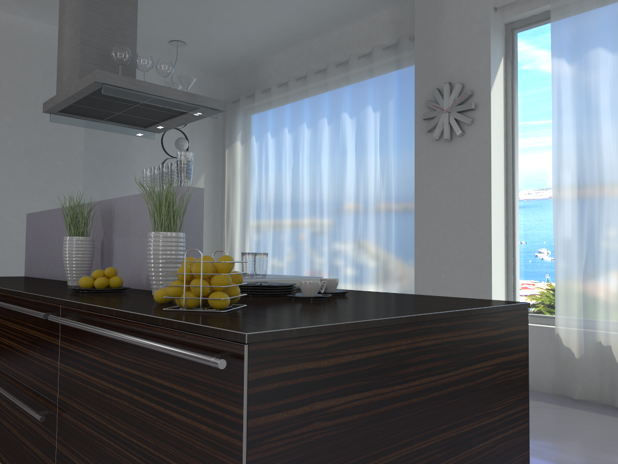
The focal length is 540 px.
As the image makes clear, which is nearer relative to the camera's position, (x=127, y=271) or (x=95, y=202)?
(x=127, y=271)

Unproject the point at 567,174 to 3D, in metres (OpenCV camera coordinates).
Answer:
(1.91, -0.42, 3.96)

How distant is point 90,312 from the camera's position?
1680mm

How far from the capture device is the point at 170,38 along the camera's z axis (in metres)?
6.14

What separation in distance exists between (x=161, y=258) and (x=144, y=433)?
779 mm

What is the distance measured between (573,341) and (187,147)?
448 centimetres

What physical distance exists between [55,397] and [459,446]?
4.52 feet

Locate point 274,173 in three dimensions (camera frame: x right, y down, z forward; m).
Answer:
(-0.41, -0.71, 6.41)

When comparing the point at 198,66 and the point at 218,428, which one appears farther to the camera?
the point at 198,66

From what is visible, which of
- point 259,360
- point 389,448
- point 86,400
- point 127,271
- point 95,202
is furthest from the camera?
point 95,202

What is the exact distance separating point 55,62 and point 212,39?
69.5 inches

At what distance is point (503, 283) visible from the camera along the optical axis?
4.40 m

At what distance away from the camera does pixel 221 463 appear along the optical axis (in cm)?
113

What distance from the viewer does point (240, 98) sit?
22.9ft

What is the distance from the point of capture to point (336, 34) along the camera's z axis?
589 centimetres

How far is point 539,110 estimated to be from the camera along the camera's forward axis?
4335mm

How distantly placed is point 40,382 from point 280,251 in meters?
4.40

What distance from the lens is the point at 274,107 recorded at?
21.2 feet

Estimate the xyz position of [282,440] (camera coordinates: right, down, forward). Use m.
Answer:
(-0.06, 0.44, 1.14)

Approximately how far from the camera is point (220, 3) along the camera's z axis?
5.28 metres

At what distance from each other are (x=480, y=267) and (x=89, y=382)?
134 inches

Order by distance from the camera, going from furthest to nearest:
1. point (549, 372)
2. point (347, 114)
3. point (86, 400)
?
point (347, 114) > point (549, 372) > point (86, 400)
